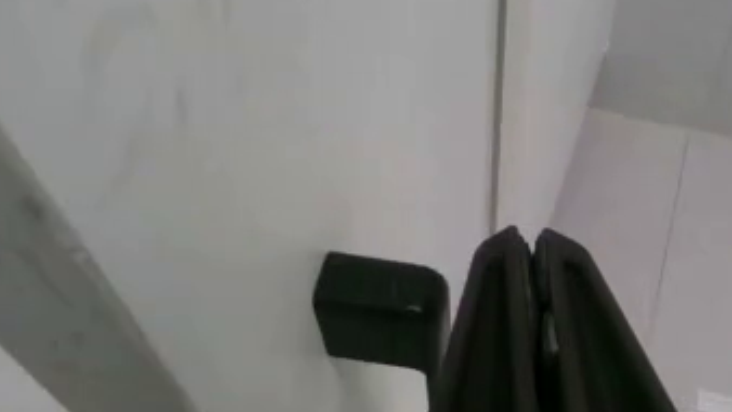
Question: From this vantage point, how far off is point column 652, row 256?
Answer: 0.936 m.

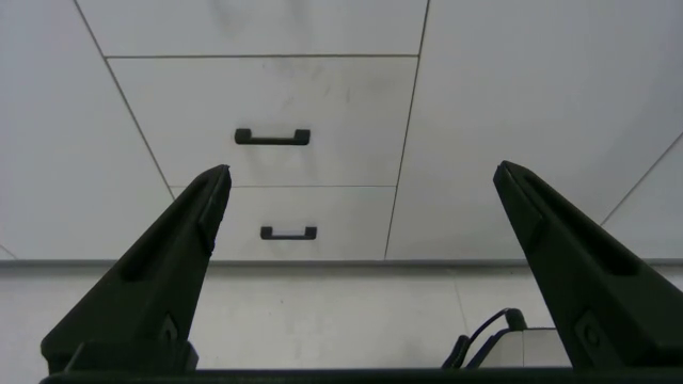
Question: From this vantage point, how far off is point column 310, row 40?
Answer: 0.400 m.

